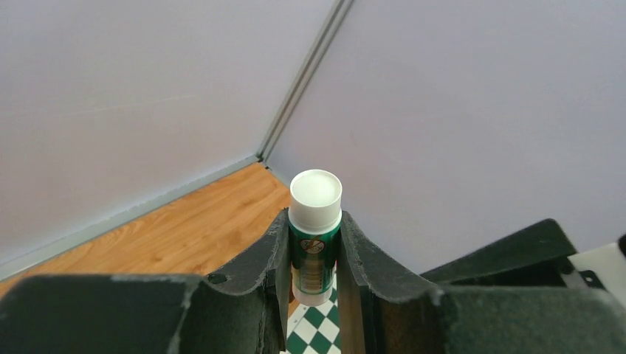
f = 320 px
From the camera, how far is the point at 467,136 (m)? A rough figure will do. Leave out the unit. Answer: 0.70
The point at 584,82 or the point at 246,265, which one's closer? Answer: point at 246,265
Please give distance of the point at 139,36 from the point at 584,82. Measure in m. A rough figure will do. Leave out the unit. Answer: 0.73
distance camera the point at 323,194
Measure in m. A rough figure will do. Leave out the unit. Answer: 0.11
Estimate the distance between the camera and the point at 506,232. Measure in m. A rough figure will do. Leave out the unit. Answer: 0.73
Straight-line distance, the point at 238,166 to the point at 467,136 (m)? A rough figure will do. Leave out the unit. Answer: 0.57
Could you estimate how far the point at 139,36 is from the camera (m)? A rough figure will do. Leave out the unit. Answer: 0.39
